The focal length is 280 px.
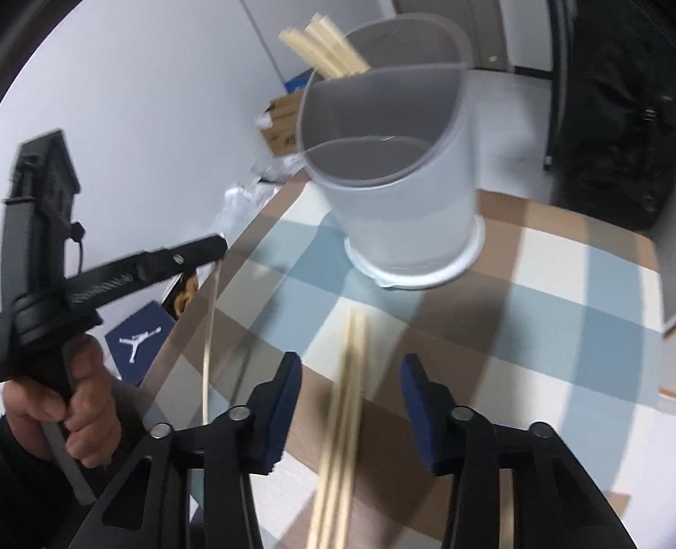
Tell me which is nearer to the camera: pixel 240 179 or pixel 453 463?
pixel 453 463

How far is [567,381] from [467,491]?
0.15 meters

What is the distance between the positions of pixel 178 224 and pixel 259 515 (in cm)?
100.1

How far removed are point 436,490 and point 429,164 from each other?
0.591 ft

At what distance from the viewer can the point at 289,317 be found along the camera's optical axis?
0.23m

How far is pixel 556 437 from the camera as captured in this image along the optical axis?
52mm

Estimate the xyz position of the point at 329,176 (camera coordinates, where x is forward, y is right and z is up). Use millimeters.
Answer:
(149, -5, 55)

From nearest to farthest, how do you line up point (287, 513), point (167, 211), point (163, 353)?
point (287, 513), point (163, 353), point (167, 211)

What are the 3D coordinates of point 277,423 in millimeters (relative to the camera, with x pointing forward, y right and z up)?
(78, -20, -47)

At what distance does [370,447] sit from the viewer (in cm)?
14.9

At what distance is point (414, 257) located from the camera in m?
0.18

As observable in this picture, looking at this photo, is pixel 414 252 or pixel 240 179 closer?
pixel 414 252

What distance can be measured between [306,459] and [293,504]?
0.121ft

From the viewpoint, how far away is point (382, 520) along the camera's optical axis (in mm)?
116

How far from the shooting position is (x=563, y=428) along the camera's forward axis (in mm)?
108

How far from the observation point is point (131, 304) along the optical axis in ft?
2.62

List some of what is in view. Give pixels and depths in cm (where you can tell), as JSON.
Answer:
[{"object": "holder", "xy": [399, 165], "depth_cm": 13.6}, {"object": "chopstick", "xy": [208, 335]}, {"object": "blue box", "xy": [138, 340], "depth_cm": 69.1}, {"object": "black bag", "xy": [615, 97]}]

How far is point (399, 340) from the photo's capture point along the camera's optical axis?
0.19 m
